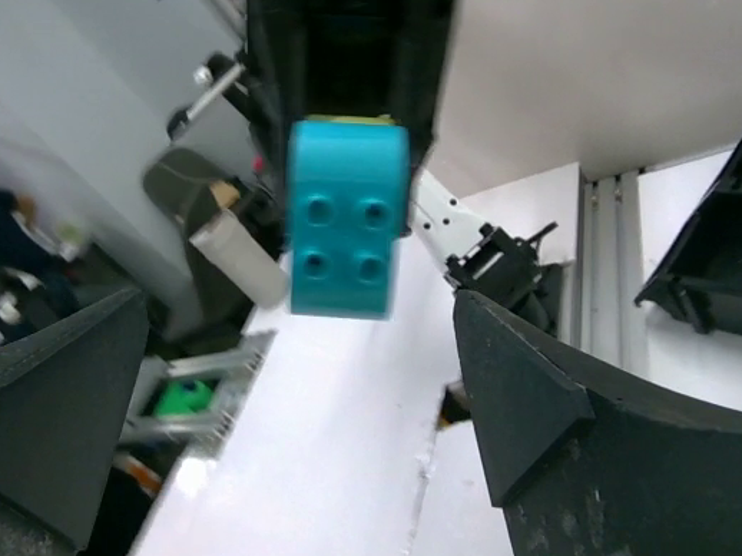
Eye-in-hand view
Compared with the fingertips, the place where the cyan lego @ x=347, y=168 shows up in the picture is higher.
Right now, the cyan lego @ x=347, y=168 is 4 cm from the gripper tips.
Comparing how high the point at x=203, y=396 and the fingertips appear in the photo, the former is lower.
